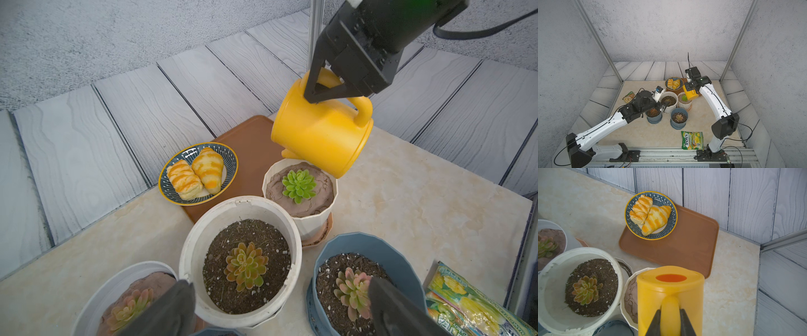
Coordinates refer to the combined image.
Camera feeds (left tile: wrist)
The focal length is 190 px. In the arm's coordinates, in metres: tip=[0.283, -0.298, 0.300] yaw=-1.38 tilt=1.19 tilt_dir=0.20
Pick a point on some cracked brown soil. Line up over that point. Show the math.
Cracked brown soil: pixel (317, 200)
Spot straight below the gripper: (282, 332)
Gap right in the image ≈ 0.069 m
Gap up in the image ≈ 0.166 m
Image right, in the arm's axes = (cos(yaw), sin(yaw)) = (cos(-1.38), sin(-1.38)) = (0.190, -0.982)
Image up, in the arm's axes = (-sin(yaw), cos(yaw)) = (0.982, 0.190)
Move = gap right * image right + gap up * image up = 0.069 * (0.190, -0.982) + 0.166 * (0.982, 0.190) = (0.176, -0.036) m
Target = tip + move = (0.283, -0.298) + (0.176, -0.036) = (0.459, -0.334) m
Length of the move = sqrt(0.176^2 + (-0.036)^2) = 0.180 m
Lined up already (within 0.02 m)? 0.180 >= 0.02, so no
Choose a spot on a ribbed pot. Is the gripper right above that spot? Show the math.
Ribbed pot: pixel (308, 230)
Spot straight below the gripper: (282, 332)
Gap right in the image ≈ 0.051 m
Gap up in the image ≈ 0.128 m
Image right, in the arm's axes = (cos(yaw), sin(yaw)) = (cos(-1.38), sin(-1.38)) = (0.190, -0.982)
Image up, in the arm's axes = (-sin(yaw), cos(yaw)) = (0.982, 0.190)
Move = gap right * image right + gap up * image up = 0.051 * (0.190, -0.982) + 0.128 * (0.982, 0.190) = (0.135, -0.026) m
Target = tip + move = (0.283, -0.298) + (0.135, -0.026) = (0.418, -0.324) m
Length of the move = sqrt(0.135^2 + (-0.026)^2) = 0.137 m
Lined up (within 0.02 m)? 0.137 >= 0.02, so no
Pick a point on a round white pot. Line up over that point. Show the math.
Round white pot: pixel (192, 241)
Spot straight below the gripper: (282, 332)
Gap right in the image ≈ -0.126 m
Gap up in the image ≈ 0.090 m
Image right, in the arm's axes = (cos(yaw), sin(yaw)) = (cos(-1.38), sin(-1.38)) = (0.190, -0.982)
Image up, in the arm's axes = (-sin(yaw), cos(yaw)) = (0.982, 0.190)
Move = gap right * image right + gap up * image up = -0.126 * (0.190, -0.982) + 0.090 * (0.982, 0.190) = (0.064, 0.141) m
Target = tip + move = (0.283, -0.298) + (0.064, 0.141) = (0.347, -0.157) m
Length of the move = sqrt(0.064^2 + 0.141^2) = 0.155 m
Lined up already (within 0.02 m)? 0.155 >= 0.02, so no
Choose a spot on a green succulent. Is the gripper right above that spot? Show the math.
Green succulent: pixel (299, 185)
Spot straight below the gripper: (282, 332)
Gap right in the image ≈ 0.037 m
Gap up in the image ≈ 0.183 m
Image right, in the arm's axes = (cos(yaw), sin(yaw)) = (cos(-1.38), sin(-1.38)) = (0.190, -0.982)
Image up, in the arm's axes = (-sin(yaw), cos(yaw)) = (0.982, 0.190)
Move = gap right * image right + gap up * image up = 0.037 * (0.190, -0.982) + 0.183 * (0.982, 0.190) = (0.187, -0.002) m
Target = tip + move = (0.283, -0.298) + (0.187, -0.002) = (0.470, -0.300) m
Length of the move = sqrt(0.187^2 + (-0.002)^2) = 0.187 m
Lined up (within 0.02 m)? 0.187 >= 0.02, so no
